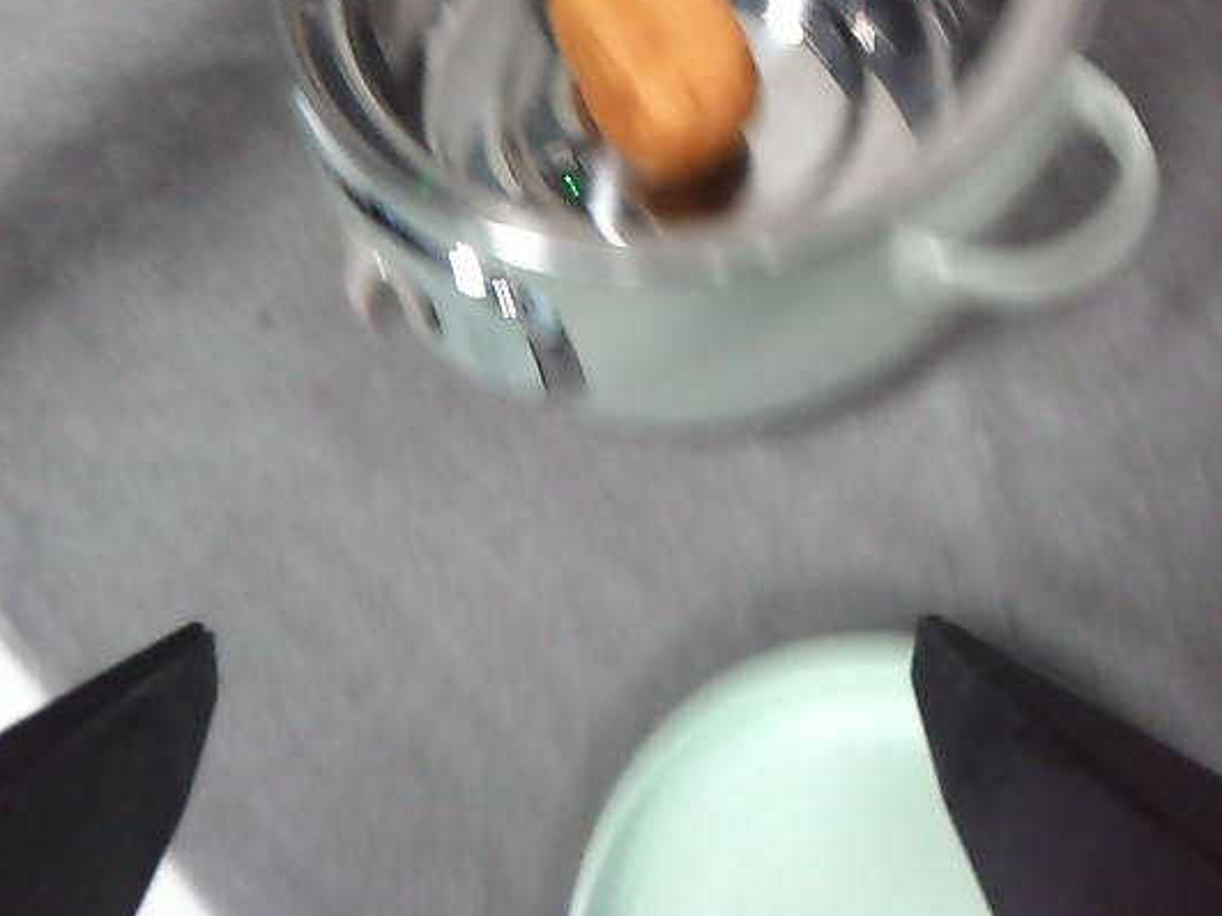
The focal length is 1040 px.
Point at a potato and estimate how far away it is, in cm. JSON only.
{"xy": [657, 60], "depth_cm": 32.8}
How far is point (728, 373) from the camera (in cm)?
30.6
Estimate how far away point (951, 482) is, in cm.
36.7
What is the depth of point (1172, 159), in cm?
39.8
